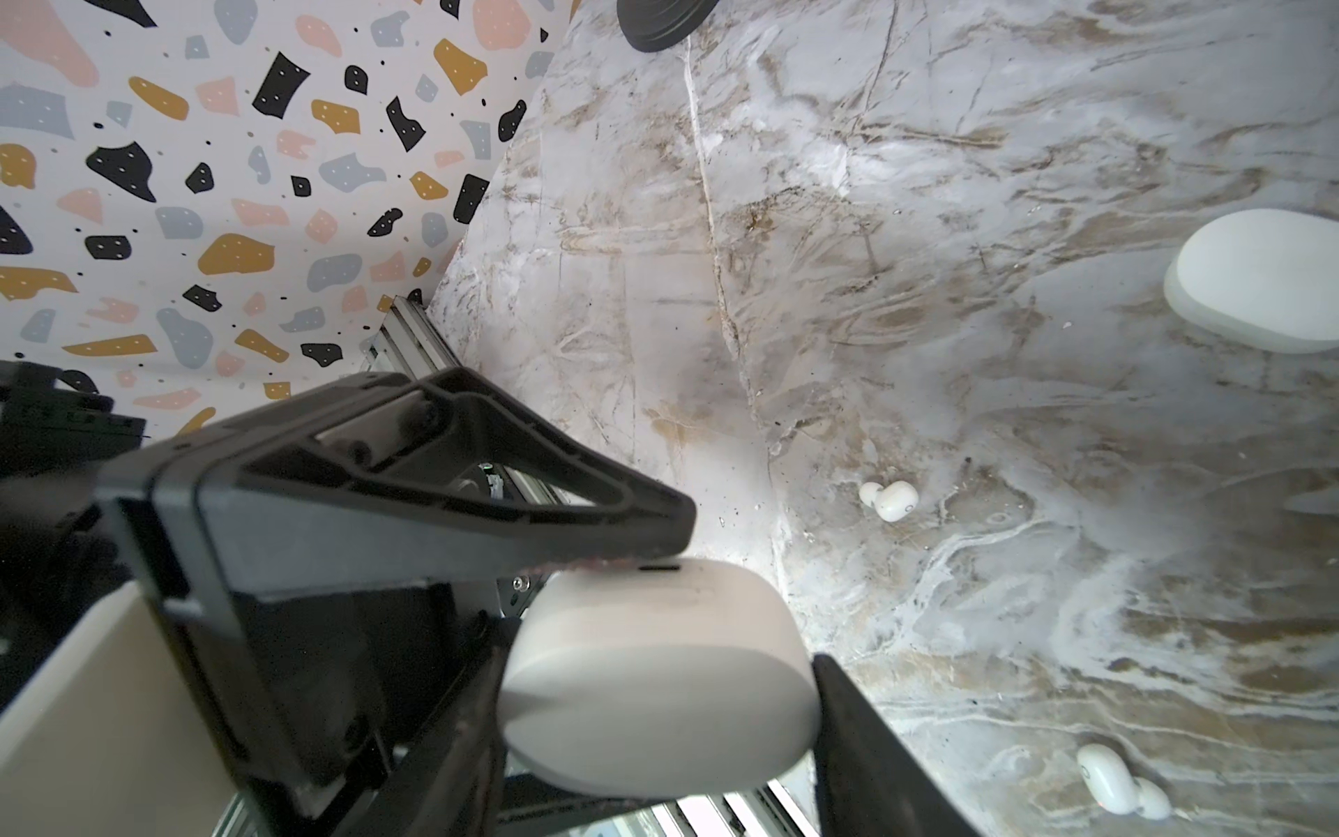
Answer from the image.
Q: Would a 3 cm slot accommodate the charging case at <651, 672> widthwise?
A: no
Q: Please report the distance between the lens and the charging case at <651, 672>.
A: 8.0 cm
